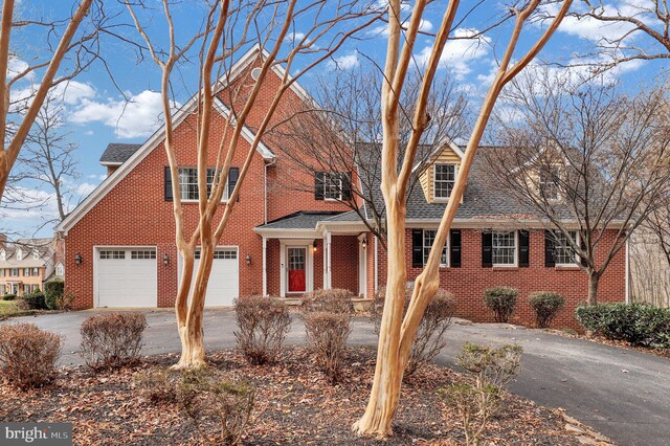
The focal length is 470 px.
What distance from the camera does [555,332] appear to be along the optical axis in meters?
11.7

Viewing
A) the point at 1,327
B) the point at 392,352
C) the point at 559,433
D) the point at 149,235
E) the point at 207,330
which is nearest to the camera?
the point at 392,352

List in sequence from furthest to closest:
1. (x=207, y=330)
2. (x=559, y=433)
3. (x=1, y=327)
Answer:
(x=207, y=330) > (x=1, y=327) > (x=559, y=433)

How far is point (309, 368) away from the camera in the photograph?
21.2 feet

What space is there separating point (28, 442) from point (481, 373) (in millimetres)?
4372

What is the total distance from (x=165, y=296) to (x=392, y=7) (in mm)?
14995

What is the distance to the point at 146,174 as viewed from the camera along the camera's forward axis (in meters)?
17.0

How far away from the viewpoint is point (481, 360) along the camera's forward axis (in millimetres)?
4977

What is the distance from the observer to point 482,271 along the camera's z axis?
15789mm

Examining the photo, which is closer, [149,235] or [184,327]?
[184,327]

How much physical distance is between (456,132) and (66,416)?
11.6 m

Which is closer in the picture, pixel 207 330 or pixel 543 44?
pixel 543 44

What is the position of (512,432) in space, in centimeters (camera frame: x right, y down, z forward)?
(183, 216, 480)

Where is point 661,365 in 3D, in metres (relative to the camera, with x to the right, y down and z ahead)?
(5.96, 2.61, 8.52)

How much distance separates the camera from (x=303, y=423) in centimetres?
460

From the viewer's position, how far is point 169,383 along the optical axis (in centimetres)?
517

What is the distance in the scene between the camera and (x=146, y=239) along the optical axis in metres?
17.0

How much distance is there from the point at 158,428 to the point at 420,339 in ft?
11.1

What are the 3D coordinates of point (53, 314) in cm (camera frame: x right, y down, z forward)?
(-940, 306, 1559)

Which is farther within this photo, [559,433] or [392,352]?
[559,433]

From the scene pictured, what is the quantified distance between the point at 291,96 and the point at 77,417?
13.5 m

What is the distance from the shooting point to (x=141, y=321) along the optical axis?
651cm

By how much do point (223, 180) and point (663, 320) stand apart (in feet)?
31.7
